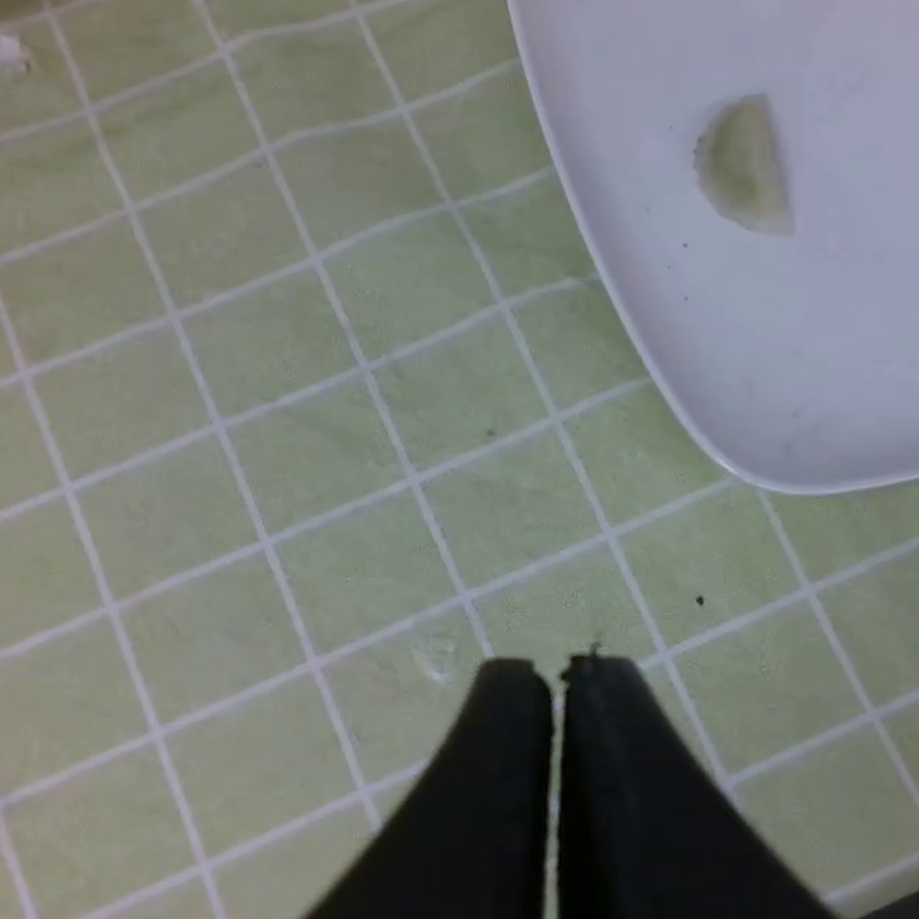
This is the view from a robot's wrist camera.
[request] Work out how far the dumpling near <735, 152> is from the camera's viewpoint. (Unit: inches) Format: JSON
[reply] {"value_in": 16.7}
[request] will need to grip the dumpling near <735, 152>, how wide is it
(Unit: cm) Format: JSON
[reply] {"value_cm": 2.7}
